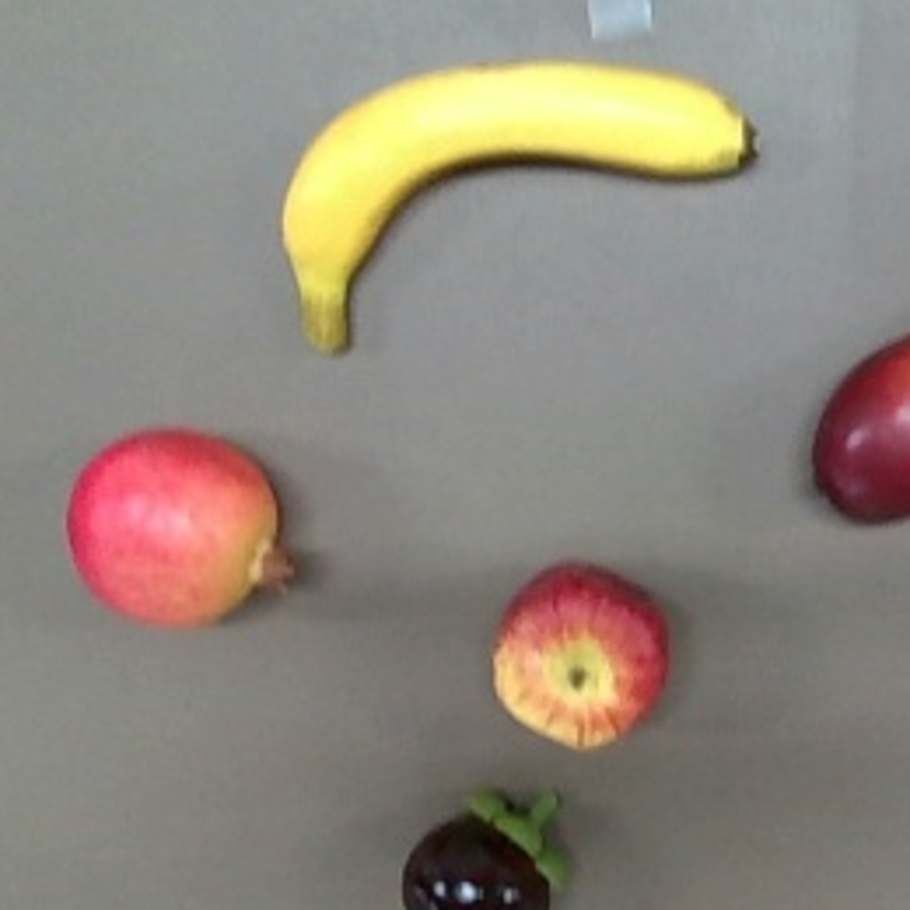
the apple at pixel x=582, y=649 width: 2.6 inches
